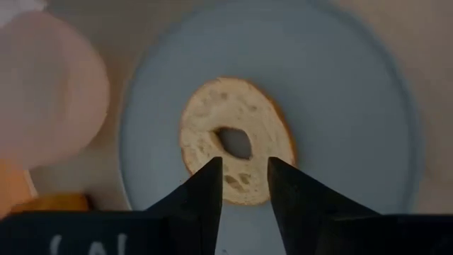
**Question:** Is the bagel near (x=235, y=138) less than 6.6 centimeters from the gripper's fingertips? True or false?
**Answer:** false

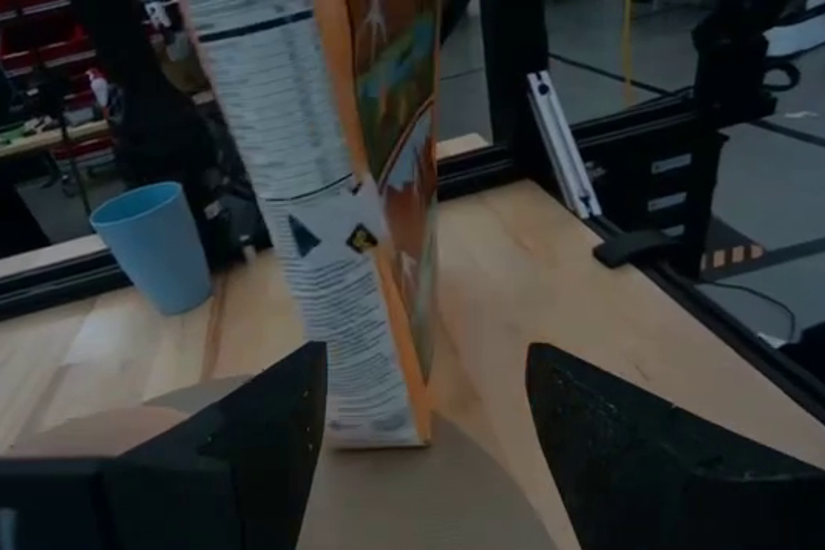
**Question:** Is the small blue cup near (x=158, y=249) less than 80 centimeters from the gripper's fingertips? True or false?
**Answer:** true

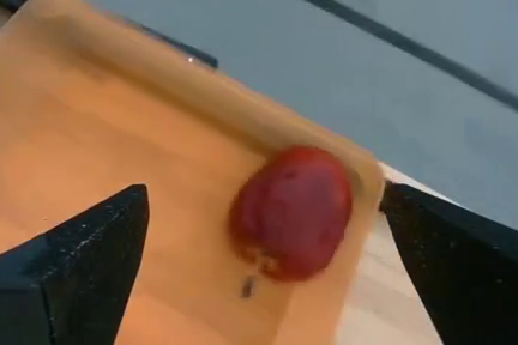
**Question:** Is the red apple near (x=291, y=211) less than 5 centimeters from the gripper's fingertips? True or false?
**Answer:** false

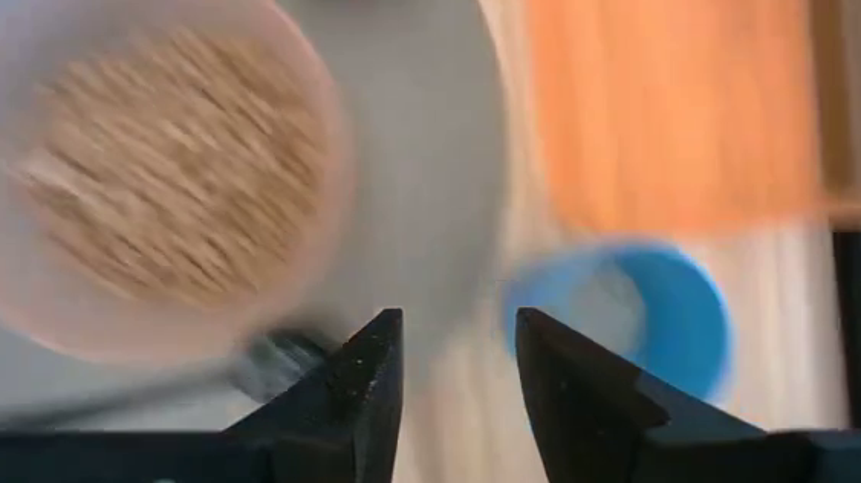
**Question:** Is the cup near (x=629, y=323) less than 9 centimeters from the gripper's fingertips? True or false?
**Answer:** false

